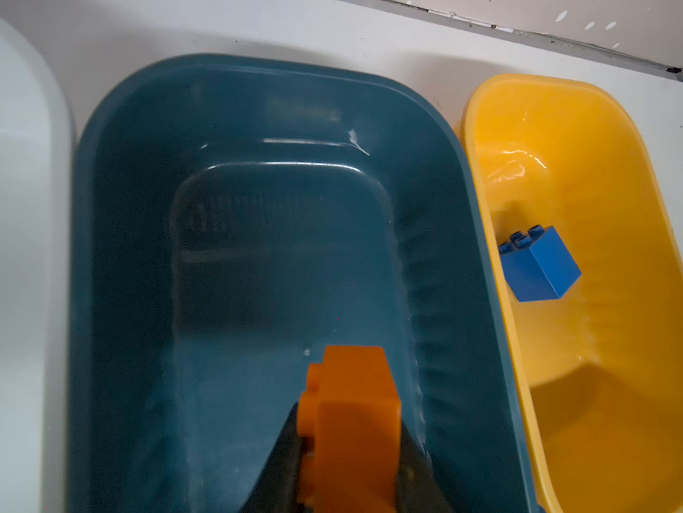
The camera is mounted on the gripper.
1. Where along the depth axis is the spot at (184, 319), counting from the camera? (Unit: cm)
14.9
2. From where this photo was taken, how far away is the spot at (337, 194)? (Unit: cm)
18.6
3. depth from camera for the spot at (468, 467)
(Unit: cm)
15.6
4. What's the camera depth reading for the spot at (607, 19)? (Unit: cm)
32.4
5. Tell me the distance between the camera and the spot at (460, 289). (Unit: cm)
15.3
6. Estimate how far from the lens the spot at (412, 62) is. (Unit: cm)
23.4
7. i need the depth for the spot at (560, 86)
(Unit: cm)
18.6
8. Measure how far the spot at (337, 194) and the spot at (560, 86) are from each other. (Unit: cm)
16.1
